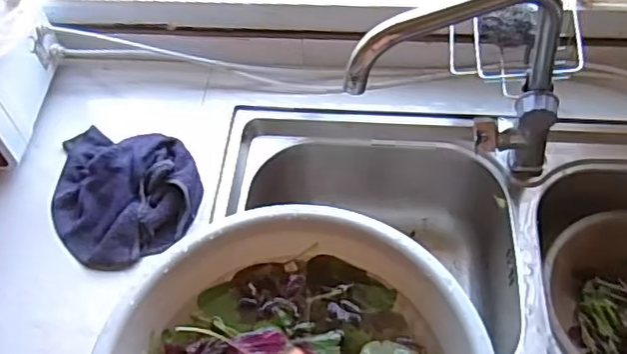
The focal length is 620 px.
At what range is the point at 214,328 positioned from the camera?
0.584 metres

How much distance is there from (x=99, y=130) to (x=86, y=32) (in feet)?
0.490

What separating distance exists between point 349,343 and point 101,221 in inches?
13.05

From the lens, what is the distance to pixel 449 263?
894mm

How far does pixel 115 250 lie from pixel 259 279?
0.634ft

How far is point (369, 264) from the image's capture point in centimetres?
59.6

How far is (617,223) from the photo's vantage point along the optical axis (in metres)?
0.876

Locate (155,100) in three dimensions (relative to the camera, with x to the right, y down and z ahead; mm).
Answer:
(-217, -105, 845)

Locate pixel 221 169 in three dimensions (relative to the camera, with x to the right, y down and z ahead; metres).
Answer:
(-0.117, -0.009, 0.779)

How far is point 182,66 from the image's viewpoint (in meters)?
0.889

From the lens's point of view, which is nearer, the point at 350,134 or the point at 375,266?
the point at 375,266

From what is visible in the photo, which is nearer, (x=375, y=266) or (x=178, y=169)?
(x=375, y=266)

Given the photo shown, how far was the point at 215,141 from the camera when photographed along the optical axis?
31.54 inches

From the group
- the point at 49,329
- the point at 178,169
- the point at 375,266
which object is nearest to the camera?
the point at 375,266

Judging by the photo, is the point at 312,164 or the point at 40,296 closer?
the point at 40,296

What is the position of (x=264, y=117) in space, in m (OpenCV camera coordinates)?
(-0.066, -0.080, 0.825)

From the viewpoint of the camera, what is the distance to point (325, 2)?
822 mm

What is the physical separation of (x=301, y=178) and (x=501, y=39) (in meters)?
0.314

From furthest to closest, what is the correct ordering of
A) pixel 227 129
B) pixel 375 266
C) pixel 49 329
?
pixel 227 129
pixel 49 329
pixel 375 266

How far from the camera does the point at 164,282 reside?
0.560 metres

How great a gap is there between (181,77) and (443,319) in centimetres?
52.1

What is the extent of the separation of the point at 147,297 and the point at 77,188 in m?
0.252

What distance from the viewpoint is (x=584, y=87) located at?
832mm
